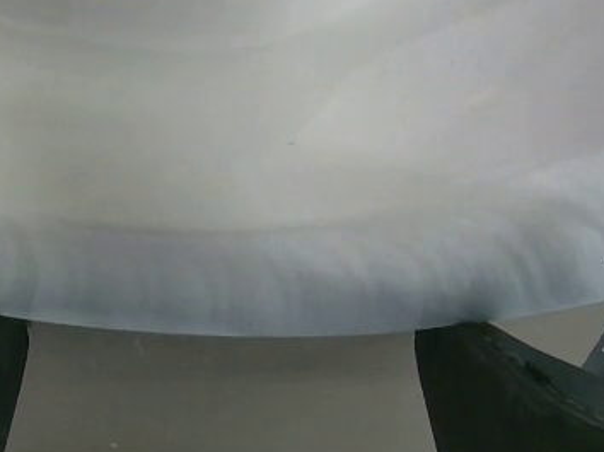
(1) Along the tool's pointing axis, how far past the tip is the white plate located at (188, 74), in millimetres?
Solution: ~13 mm
(2) The gripper needs to line up with the white plate located at (188, 74); what side-to-side move does that take, in millimetres?
Solution: left 5 mm
